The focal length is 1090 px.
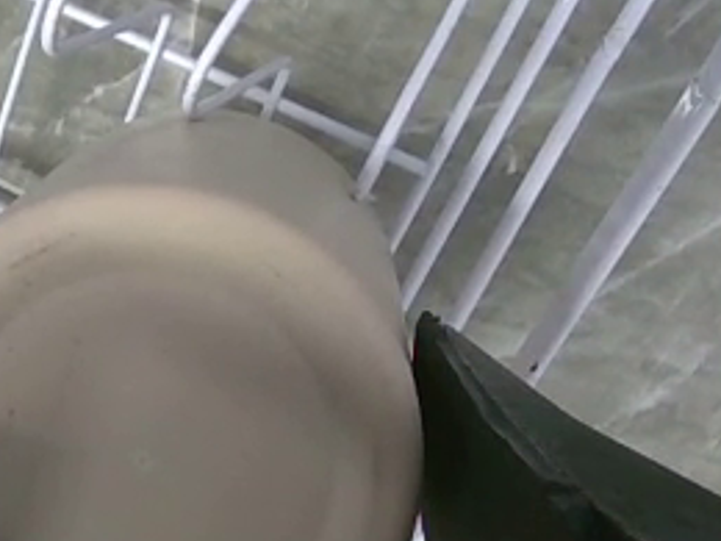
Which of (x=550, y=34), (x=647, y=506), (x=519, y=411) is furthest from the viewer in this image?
(x=550, y=34)

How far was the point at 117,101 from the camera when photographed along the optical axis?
0.289m

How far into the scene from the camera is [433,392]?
131 mm

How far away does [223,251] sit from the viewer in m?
0.113

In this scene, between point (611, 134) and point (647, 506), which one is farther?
point (611, 134)

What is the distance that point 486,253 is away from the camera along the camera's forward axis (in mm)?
302

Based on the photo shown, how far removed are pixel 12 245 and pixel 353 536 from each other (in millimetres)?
48

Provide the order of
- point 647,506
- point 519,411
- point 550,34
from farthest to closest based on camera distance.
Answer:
point 550,34 → point 519,411 → point 647,506

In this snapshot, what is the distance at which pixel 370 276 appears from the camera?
0.427ft

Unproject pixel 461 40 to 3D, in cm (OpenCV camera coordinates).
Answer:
(2.5, -5.7, 27.5)

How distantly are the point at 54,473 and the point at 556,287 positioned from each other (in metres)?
0.208

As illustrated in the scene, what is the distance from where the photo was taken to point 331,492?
11.9 centimetres

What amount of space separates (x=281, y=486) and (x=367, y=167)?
0.182 m

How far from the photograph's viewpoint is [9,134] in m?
0.297

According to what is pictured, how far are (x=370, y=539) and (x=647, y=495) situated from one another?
3.8cm

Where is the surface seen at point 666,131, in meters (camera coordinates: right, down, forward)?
(0.075, -0.035, 0.282)

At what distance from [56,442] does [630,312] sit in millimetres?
218

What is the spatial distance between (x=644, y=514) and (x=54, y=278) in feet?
0.202

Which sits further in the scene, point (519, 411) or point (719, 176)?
point (719, 176)

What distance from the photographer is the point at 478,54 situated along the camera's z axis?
276 mm

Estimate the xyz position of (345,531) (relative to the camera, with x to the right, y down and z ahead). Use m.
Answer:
(-0.002, 0.028, 0.119)

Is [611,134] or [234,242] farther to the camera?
[611,134]

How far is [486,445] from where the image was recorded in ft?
0.354
